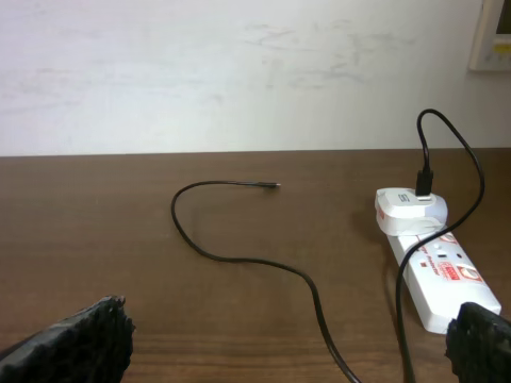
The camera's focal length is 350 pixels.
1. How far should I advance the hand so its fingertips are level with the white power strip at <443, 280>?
Something like 6.9 in.
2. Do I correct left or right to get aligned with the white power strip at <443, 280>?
right
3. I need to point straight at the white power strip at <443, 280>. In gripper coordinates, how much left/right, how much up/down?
You'd move 5.2 in right and 5.1 in down.
